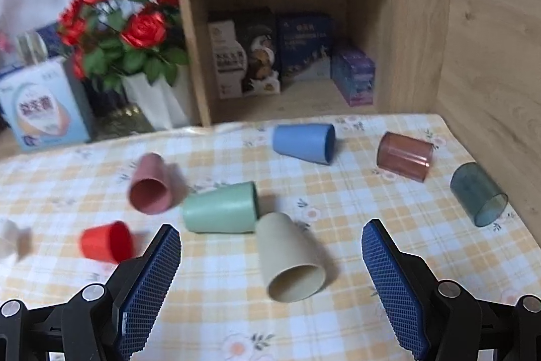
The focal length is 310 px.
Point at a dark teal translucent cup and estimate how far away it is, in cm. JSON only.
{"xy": [478, 193], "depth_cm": 39.5}
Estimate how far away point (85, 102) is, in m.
0.757
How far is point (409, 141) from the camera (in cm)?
50.0
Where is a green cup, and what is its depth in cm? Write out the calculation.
Location: (219, 207)
Opposite edges: (217, 188), (223, 233)
Apparent size = sqrt((223 - 217)^2 + (233 - 188)^2) = 45 px
Physical size ≈ 6.6 cm
Depth = focal length * physical size / apparent size = 310 * 6.6 / 45 = 45.5 cm
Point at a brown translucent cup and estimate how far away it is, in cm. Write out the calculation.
Location: (404, 156)
Opposite edges: (398, 175), (411, 137)
Apparent size = sqrt((411 - 398)^2 + (175 - 137)^2) = 40 px
Physical size ≈ 6.9 cm
Depth = focal length * physical size / apparent size = 310 * 6.9 / 40 = 53.5 cm
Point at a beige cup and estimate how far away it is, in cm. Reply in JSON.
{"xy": [291, 256], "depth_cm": 33.0}
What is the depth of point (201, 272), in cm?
39.4
